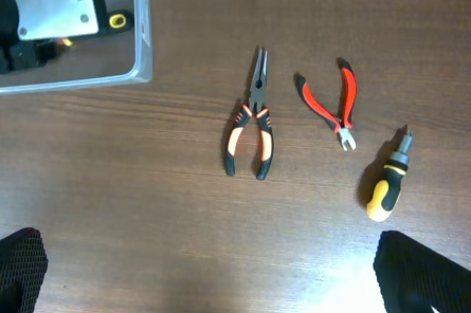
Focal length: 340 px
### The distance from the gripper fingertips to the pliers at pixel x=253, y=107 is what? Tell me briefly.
The pliers at pixel x=253, y=107 is located 0.356 metres from the end effector's fingertips.

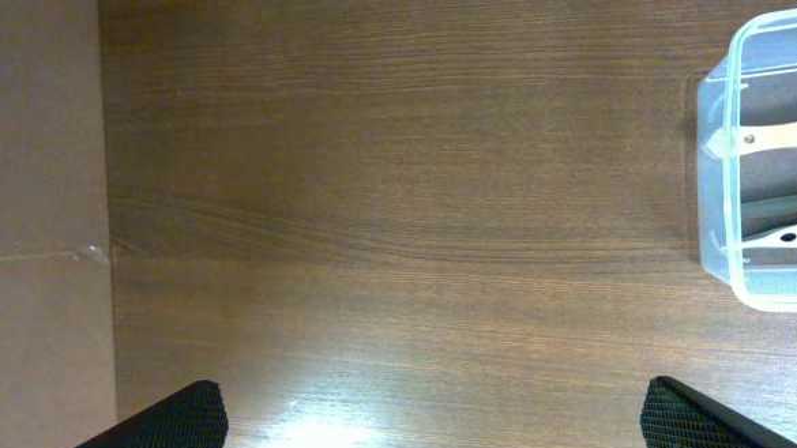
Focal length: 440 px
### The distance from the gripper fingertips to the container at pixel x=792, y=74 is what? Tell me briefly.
The container at pixel x=792, y=74 is located 0.418 metres from the end effector's fingertips.

